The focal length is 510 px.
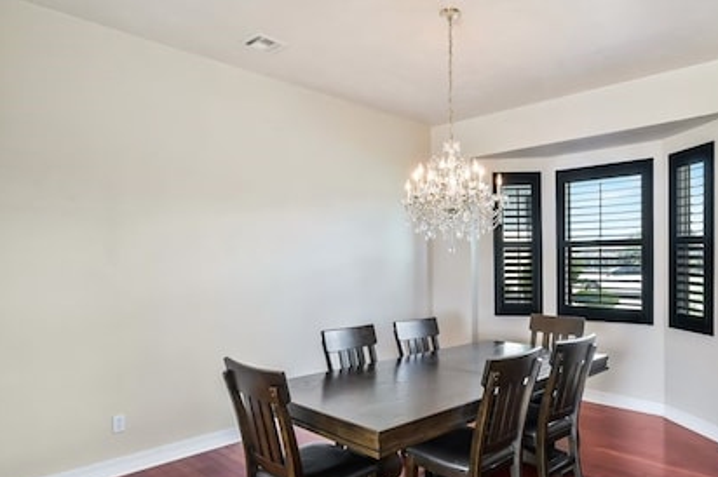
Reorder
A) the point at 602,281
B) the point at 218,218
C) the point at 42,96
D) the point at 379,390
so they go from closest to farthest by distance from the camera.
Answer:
1. the point at 379,390
2. the point at 42,96
3. the point at 218,218
4. the point at 602,281

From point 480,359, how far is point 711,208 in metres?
2.37

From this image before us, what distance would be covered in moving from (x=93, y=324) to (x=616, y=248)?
4546 millimetres

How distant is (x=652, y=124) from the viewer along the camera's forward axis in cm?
409

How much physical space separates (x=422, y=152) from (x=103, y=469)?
4248 millimetres

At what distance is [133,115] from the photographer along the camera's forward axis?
3.79 meters

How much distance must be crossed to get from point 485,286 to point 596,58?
2.71 meters

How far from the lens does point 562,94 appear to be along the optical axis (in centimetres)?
467

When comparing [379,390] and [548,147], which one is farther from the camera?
[548,147]

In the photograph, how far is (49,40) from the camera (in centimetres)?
344

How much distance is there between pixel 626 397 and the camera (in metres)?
4.74

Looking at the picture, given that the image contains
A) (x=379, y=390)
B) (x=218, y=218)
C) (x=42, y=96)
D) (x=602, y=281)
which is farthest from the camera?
(x=602, y=281)

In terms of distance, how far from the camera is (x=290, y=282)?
15.0 ft

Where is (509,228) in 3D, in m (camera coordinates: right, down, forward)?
(1.70, -0.11, 5.55)

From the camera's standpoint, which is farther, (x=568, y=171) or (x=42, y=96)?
(x=568, y=171)

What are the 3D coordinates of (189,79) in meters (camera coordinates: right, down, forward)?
(-1.26, -1.20, 4.05)

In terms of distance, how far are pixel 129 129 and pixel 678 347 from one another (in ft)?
15.9

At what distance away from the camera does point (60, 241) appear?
11.3ft

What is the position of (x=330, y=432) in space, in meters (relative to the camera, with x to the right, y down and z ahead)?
(-0.12, 0.88, 2.30)

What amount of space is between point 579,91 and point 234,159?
3126 mm

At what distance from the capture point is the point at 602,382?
495cm

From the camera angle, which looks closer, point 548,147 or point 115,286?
point 115,286

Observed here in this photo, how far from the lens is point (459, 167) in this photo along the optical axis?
342 cm
